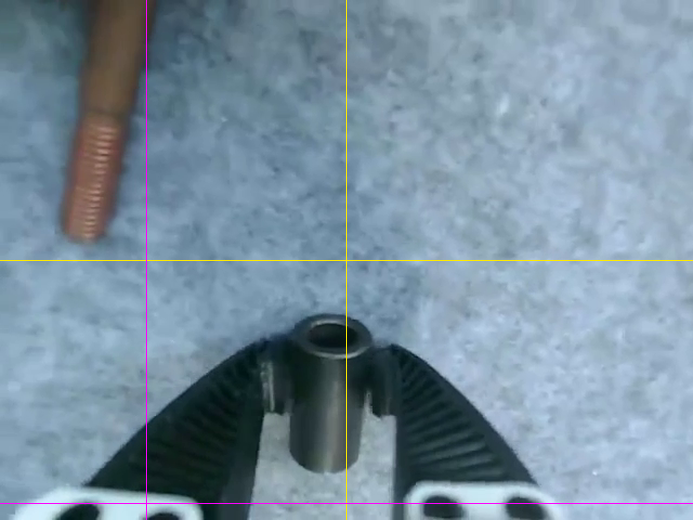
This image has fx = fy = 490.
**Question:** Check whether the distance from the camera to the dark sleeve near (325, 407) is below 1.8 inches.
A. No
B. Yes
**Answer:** A

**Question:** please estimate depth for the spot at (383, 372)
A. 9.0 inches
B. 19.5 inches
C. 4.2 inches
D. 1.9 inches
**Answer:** C

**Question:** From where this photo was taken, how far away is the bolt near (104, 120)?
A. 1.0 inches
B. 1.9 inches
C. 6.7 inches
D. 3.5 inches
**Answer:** D

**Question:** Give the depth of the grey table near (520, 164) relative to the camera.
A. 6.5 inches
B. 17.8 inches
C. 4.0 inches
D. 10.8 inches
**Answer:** C

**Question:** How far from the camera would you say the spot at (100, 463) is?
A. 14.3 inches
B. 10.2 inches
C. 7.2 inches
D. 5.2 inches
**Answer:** D

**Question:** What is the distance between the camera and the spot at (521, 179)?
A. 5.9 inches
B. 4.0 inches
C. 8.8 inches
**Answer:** B

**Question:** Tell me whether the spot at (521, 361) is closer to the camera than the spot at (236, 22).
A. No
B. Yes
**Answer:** A

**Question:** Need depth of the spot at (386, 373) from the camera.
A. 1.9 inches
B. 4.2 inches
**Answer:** B

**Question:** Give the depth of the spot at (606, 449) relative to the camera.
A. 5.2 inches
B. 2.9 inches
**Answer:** A

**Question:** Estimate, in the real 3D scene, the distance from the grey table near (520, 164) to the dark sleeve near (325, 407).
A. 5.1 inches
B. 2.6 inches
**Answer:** B

